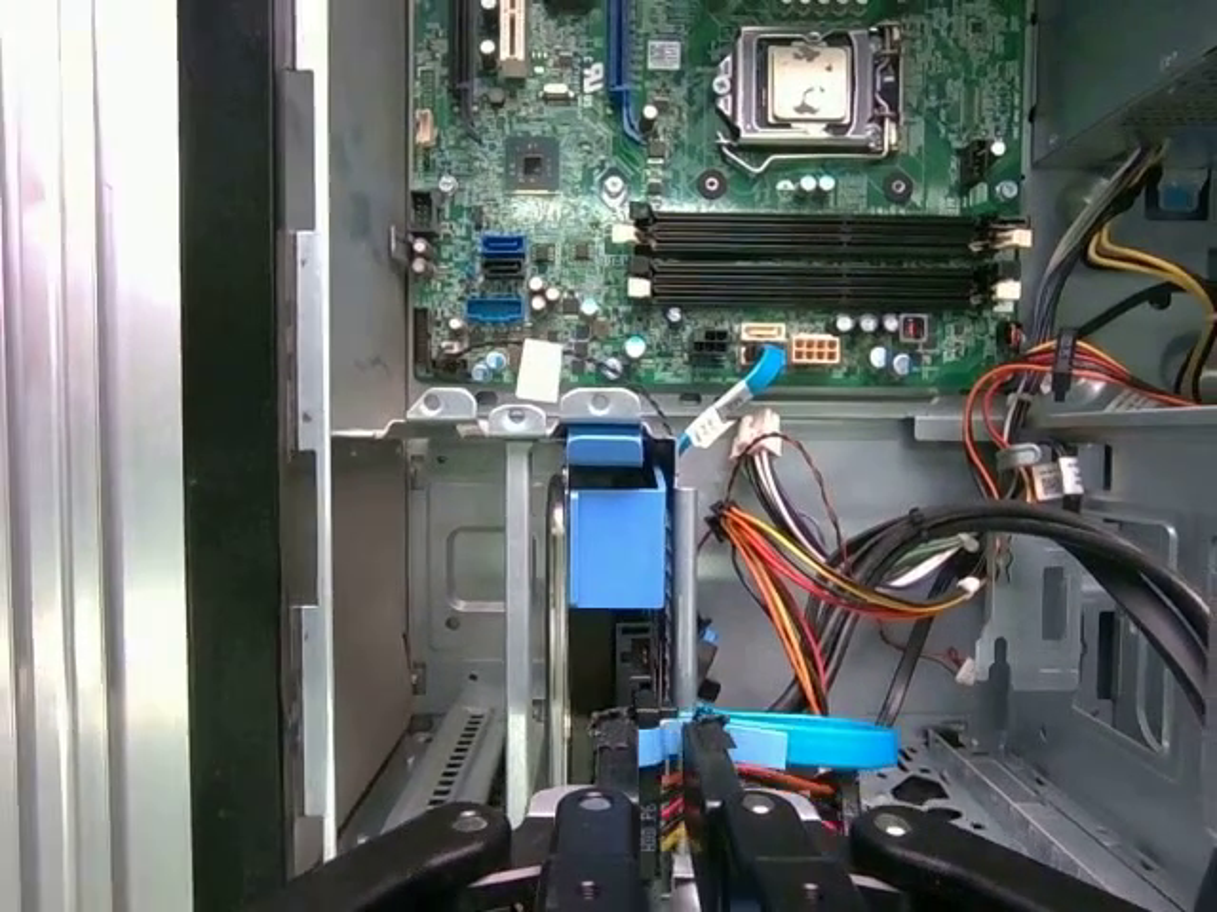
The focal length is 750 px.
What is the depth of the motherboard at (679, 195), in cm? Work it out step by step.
Actual span ≈ 24.5 cm
Edges: (411, 195), (1020, 195)
Apparent span = 1020 − 411 = 609 px
Depth = focal length × actual span / apparent span = 750 × 24.5 / 609 = 30.2 cm
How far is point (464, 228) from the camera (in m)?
0.30
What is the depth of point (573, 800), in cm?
11.5
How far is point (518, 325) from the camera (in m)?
0.30
